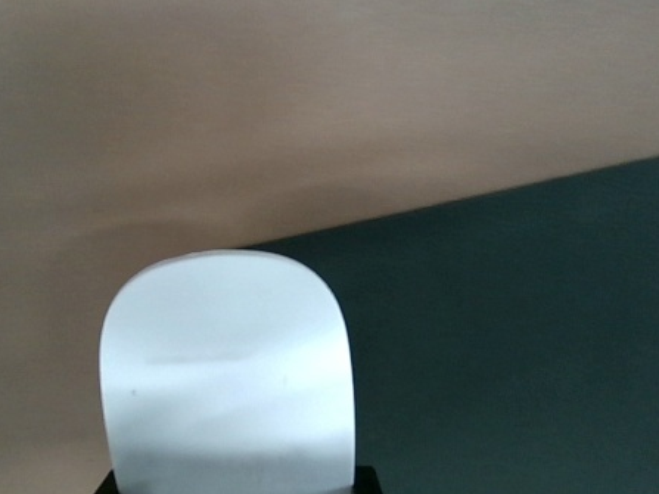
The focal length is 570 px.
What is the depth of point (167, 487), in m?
0.143
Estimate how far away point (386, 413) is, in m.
0.218
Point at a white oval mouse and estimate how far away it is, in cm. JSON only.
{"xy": [227, 413], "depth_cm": 13.7}
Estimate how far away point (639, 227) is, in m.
0.193
